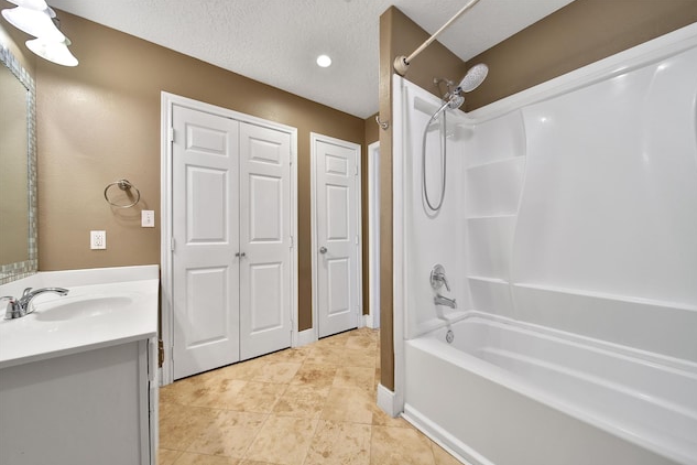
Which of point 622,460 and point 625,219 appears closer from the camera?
point 622,460

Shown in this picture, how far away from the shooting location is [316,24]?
158cm

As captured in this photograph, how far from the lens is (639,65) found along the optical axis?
4.03 feet

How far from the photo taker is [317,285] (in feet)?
8.17

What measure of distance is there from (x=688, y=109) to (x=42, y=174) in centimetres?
335

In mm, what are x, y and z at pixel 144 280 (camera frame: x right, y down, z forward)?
(-1360, 320, 1638)

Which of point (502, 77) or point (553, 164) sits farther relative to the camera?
point (502, 77)

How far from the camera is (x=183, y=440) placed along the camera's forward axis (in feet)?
4.22

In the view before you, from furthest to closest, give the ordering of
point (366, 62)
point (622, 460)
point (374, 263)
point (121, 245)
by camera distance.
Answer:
point (374, 263), point (366, 62), point (121, 245), point (622, 460)

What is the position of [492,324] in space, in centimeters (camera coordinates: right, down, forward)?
(103, 65, 172)

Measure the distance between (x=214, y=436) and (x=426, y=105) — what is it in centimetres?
230

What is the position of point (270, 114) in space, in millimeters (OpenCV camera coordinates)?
(-709, -1078, 2218)

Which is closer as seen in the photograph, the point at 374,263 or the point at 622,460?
the point at 622,460

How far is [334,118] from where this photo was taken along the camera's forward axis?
8.59 feet

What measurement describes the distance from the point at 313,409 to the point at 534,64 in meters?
2.66

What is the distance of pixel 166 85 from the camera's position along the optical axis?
1771mm

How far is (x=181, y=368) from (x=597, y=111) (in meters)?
3.14

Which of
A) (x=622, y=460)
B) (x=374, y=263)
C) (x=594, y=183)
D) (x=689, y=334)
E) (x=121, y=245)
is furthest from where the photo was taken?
(x=374, y=263)

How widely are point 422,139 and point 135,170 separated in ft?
6.36

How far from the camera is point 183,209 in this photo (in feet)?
5.94

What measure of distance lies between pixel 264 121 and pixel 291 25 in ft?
2.55

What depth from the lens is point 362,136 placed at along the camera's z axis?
2.86m

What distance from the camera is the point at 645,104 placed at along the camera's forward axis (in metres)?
1.22
